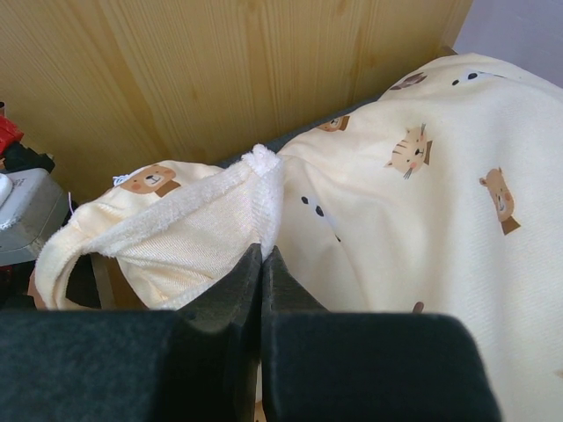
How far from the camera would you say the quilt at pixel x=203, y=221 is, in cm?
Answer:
Approx. 15.9 centimeters
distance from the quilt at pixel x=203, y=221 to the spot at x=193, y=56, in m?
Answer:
Approx. 0.126 meters
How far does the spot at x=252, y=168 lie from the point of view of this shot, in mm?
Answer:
Approx. 164 millimeters
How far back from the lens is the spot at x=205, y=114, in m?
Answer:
Approx. 0.267 meters
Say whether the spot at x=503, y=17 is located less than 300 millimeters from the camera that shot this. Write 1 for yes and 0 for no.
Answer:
0
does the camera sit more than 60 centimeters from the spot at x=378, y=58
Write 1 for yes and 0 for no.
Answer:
0
